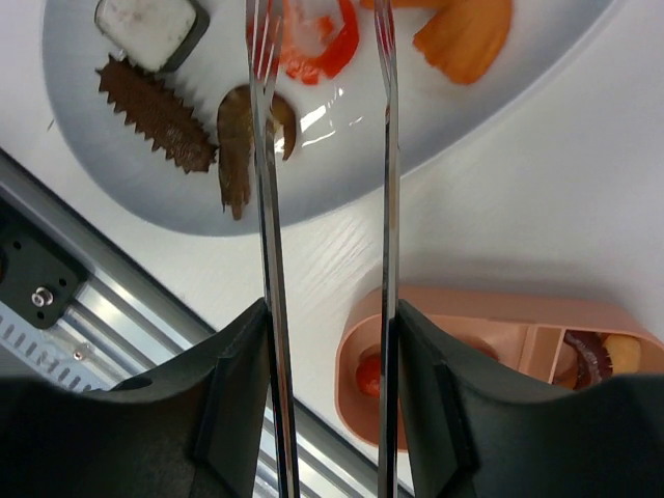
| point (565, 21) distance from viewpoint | 180 mm |
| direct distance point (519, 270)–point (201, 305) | 214 mm |
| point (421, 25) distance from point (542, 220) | 127 mm |
